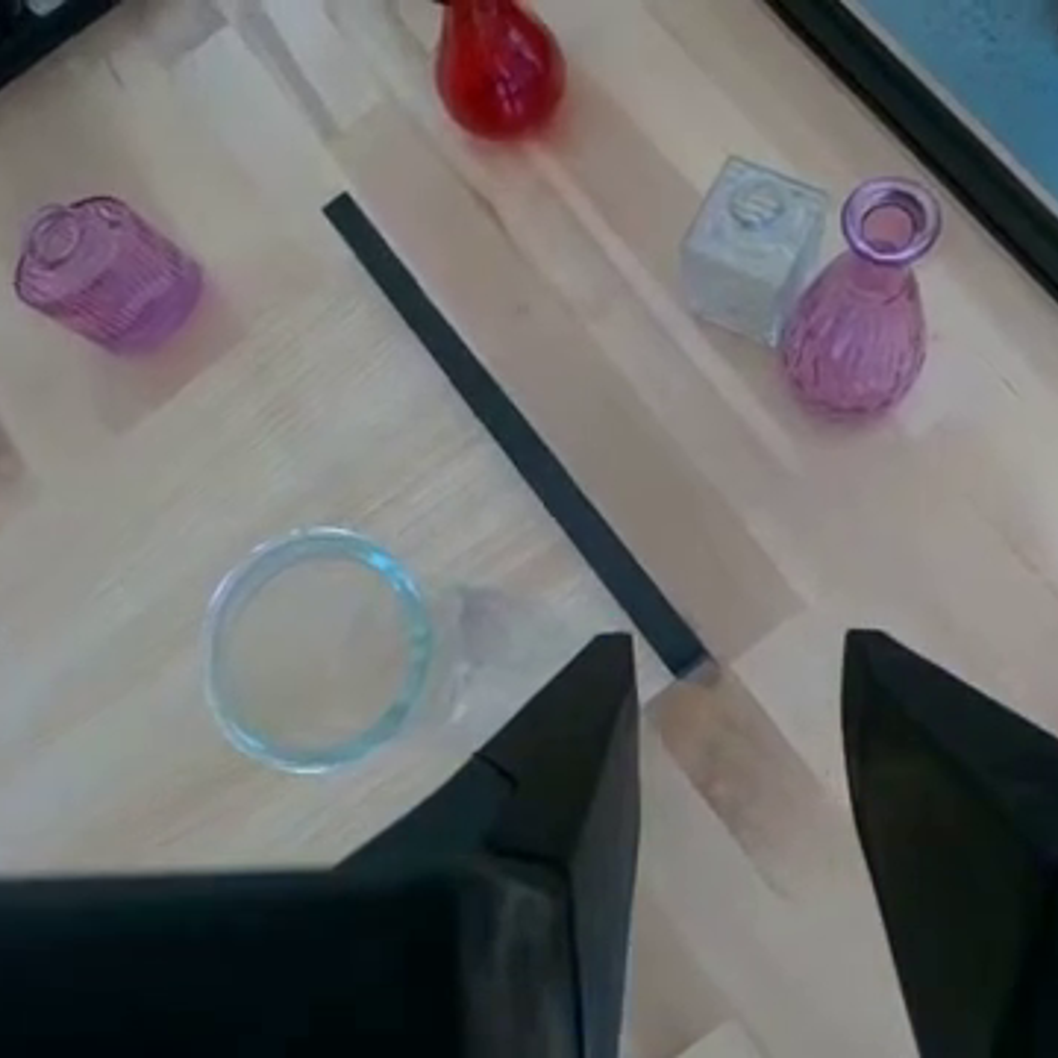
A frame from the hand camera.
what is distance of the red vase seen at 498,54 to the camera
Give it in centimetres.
48

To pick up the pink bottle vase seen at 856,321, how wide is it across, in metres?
0.05

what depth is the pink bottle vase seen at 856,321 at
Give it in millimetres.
403

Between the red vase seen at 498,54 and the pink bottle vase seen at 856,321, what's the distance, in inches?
9

